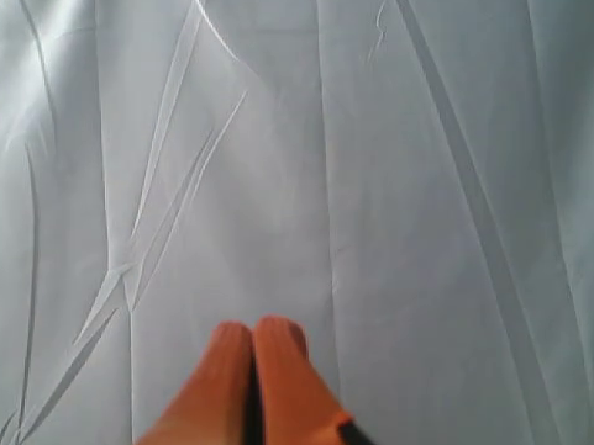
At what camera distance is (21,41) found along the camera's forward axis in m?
0.778

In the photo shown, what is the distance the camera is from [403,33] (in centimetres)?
75.0

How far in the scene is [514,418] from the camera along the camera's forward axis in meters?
0.711

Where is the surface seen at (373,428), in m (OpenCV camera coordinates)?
(0.086, 0.235, 0.714)

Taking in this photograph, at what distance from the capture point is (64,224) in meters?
0.749

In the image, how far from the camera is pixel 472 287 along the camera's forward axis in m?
0.723

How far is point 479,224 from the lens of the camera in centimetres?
72.6

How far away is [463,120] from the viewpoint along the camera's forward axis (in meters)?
0.738

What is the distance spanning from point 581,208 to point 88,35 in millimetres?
635

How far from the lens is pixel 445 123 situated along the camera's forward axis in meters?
0.736

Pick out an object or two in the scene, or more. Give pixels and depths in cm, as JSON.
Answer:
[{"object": "curtain", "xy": [236, 118], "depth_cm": 74.8}]

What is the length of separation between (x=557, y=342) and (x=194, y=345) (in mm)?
415

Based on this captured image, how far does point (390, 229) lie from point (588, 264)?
0.220 metres

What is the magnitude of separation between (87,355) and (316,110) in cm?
41.1

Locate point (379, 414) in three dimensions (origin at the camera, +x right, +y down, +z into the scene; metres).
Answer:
(0.094, 0.220, 0.715)
